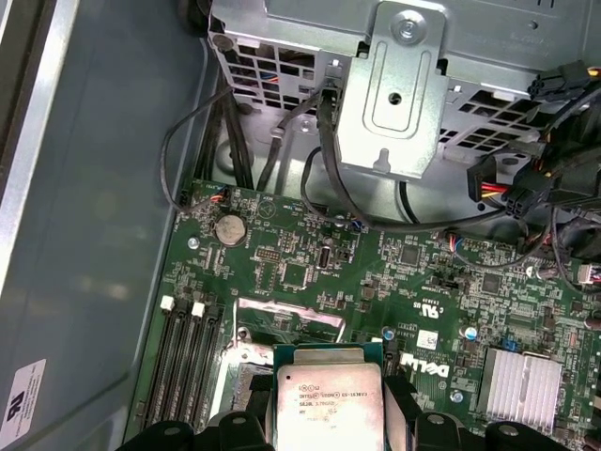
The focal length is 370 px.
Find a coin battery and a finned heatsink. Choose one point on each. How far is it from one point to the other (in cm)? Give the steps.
Coin battery: pixel (227, 225), depth ~ 25.0 cm
Finned heatsink: pixel (521, 380), depth ~ 23.8 cm
Gap in the image plane ~ 21.6 cm
Depth gap = 25.0 - 23.8 = 1.2 cm
Total distance = sqrt(gap in the image plane**2 + depth gap**2) = sqrt(21.6**2 + 1.2**2) = 21.6 cm
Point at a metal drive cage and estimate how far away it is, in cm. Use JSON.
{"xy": [394, 93], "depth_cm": 17.8}
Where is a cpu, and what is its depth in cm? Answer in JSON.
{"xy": [330, 399], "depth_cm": 14.6}
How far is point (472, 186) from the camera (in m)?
0.222
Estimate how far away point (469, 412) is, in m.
0.246
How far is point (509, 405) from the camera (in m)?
0.237
